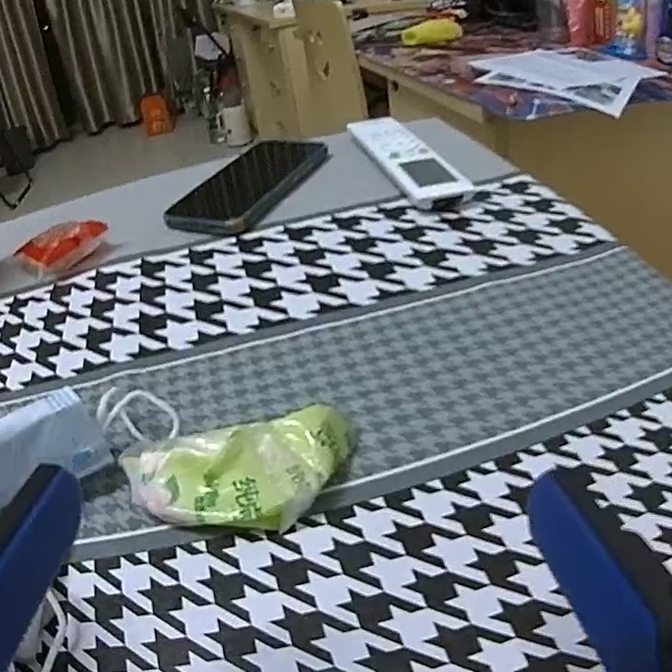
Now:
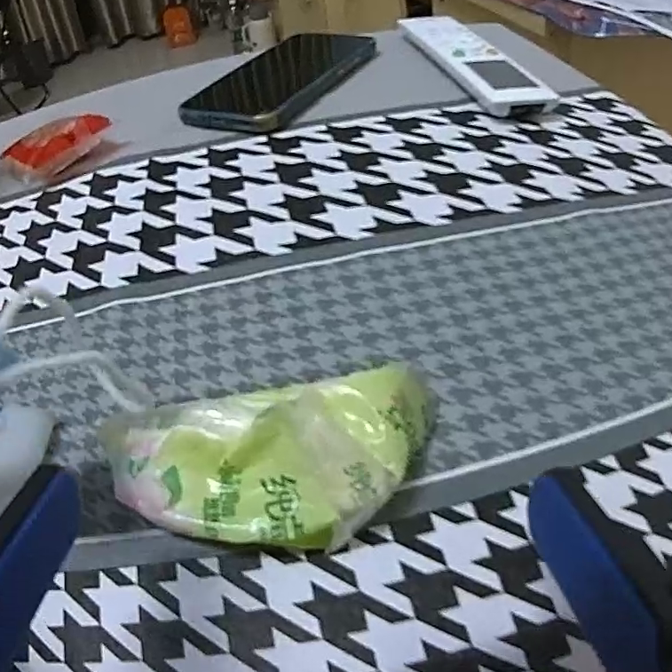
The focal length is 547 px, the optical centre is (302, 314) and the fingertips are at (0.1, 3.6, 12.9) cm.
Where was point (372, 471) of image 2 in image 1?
[305, 471]
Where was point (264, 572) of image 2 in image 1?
[237, 548]
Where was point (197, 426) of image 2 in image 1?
[189, 448]
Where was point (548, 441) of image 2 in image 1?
[440, 454]
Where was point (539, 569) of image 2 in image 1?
[433, 539]
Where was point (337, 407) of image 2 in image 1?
[282, 431]
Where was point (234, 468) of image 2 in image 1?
[214, 475]
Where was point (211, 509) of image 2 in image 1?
[199, 503]
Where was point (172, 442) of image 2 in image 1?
[172, 459]
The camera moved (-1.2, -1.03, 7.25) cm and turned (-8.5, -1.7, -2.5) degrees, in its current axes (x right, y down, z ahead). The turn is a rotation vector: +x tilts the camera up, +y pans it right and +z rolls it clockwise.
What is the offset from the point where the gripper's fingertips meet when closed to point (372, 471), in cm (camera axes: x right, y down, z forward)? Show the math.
Match in image 1: (305, 471)
Lens distortion: small
Without the rotation = (305, 471) rotated by (8.5, 1.7, 2.5) degrees = (316, 387)
Shift in y = 387 - 471 = -84 px
Pixels from centre = 387 - 314 = 73 px
Depth = (focal length · move down - pixels from centre · move ahead) / shift = (547 · (-1.03) - 73 · 7.25) / (-84) = (-563.41 - 529.25) / (-84) = -1092.66 / (-84) = 13.0 cm
Right of the camera ≈ 1.7 cm
Down from the camera ≈ 3.9 cm
From the fingertips = (right, down, depth) - fingertips = (1.7, 3.9, 13.0) - (0.1, 3.6, 12.9) = (1.6, 0.3, 0.1) cm
Is that point where the fingertips would close? yes
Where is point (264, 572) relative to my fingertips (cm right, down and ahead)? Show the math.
Match in image 1: (237, 548)
Lens distortion: noticeable, but triangulation still works here
Without the rotation = (237, 548) rotated by (8.5, 1.7, 2.5) degrees = (248, 454)
Shift in y = 454 - 572 = -118 px
Pixels from centre = 454 - 314 = 140 px
Depth = (focal length · move down - pixels from centre · move ahead) / shift = (547 · (-1.03) - 140 · 7.25) / (-118) = (-563.41 - 1015) / (-118) = -1578.41 / (-118) = 13.4 cm
Right of the camera ≈ -1.0 cm
Down from the camera ≈ 6.9 cm
From the fingertips = (right, down, depth) - fingertips = (-1.0, 6.9, 13.4) - (0.1, 3.6, 12.9) = (-1.1, 3.3, 0.5) cm
Is that point where the fingertips would close? no
